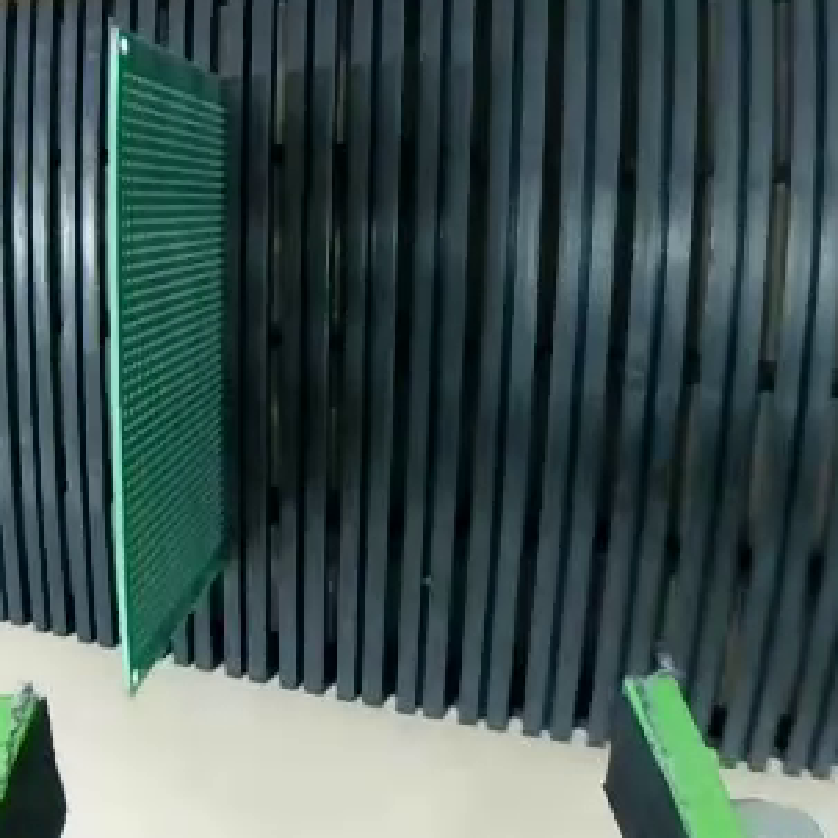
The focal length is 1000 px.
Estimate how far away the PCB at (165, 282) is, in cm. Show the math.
Real size ≈ 12.3 cm
Endpoints: (164, 657), (167, 51)
Size in the image = sqrt((167 - 164)^2 + (657 - 51)^2) = 606 px
Distance from the camera = focal length * real size / size in the image = 1000 * 12.3 / 606 = 20.3 cm
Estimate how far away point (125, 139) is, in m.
0.166
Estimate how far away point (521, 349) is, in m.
0.214
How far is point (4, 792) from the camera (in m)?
0.114
